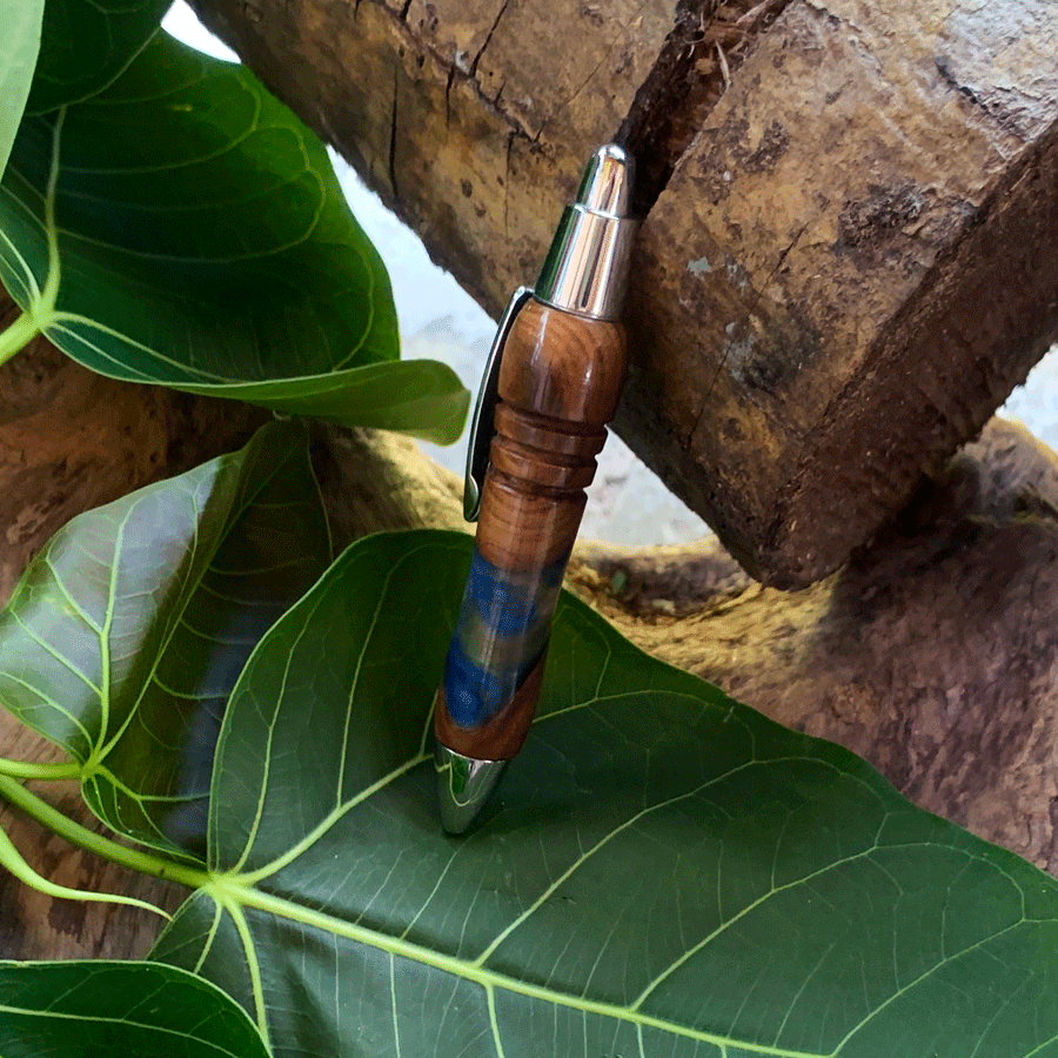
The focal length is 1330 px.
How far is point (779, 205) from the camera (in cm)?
23.0
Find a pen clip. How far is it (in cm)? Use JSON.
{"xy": [487, 409], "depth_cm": 24.7}
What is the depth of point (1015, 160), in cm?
21.5
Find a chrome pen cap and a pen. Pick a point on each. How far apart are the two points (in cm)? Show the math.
Chrome pen cap: at (593, 242), depth: about 22.9 cm
Pen: at (533, 483), depth: about 23.2 cm
Difference across the image: about 4.2 cm
Depth difference = 23.2 - 22.9 = 0.3 cm
Distance = sqrt(difference across the image^2 + depth difference^2) = sqrt(4.2^2 + 0.3^2) = 4.2 cm
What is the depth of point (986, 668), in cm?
27.5
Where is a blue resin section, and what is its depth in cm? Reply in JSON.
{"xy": [496, 637], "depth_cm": 24.1}
